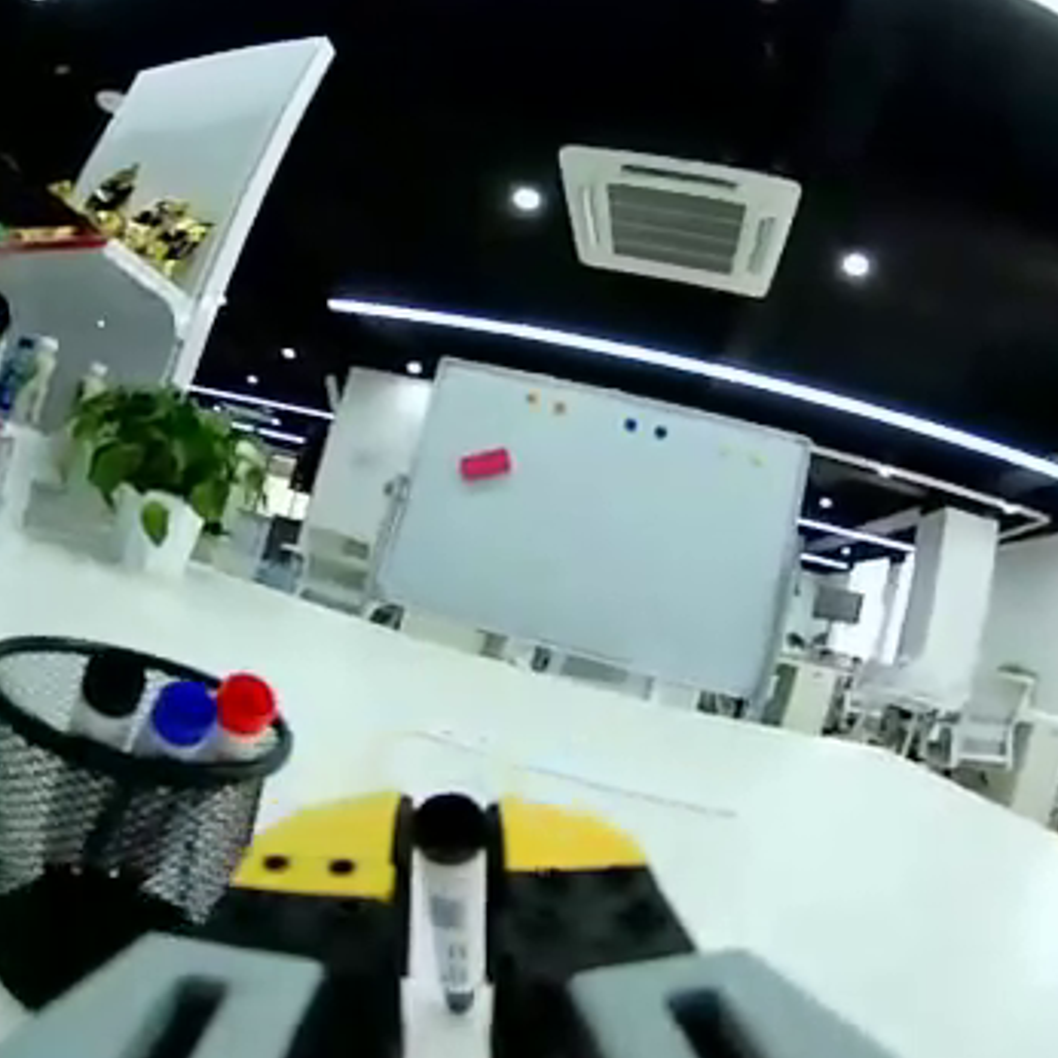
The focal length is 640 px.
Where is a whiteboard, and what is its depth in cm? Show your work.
Position in the image: (594, 518)
Edge pixels: (562, 650), (633, 400)
Size in pixels = sqrt((633 - 562)^2 + (650 - 400)^2) = 260 px
Physical size ≈ 57.9 cm
Distance from the camera = focal length * physical size / size in pixels = 640 * 57.9 / 260 = 142.5 cm
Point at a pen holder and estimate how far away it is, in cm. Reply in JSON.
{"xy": [99, 824], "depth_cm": 11.0}
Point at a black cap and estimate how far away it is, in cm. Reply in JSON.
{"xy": [451, 824], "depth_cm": 11.3}
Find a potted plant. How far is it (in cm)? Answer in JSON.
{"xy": [166, 457], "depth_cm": 90.1}
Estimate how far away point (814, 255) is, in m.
2.825
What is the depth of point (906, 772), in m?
0.708
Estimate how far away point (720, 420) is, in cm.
134.9
